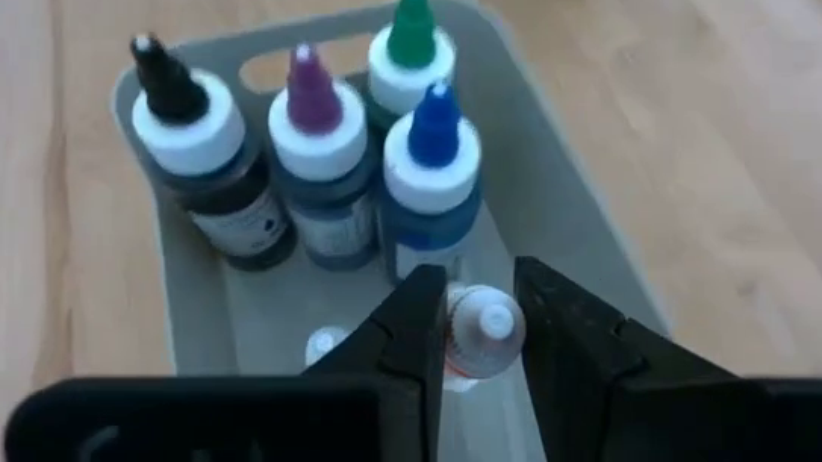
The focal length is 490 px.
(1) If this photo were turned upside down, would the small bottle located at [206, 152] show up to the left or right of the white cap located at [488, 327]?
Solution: Right
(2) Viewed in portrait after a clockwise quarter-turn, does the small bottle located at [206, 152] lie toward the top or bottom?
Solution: Top
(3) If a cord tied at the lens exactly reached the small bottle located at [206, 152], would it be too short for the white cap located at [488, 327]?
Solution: No
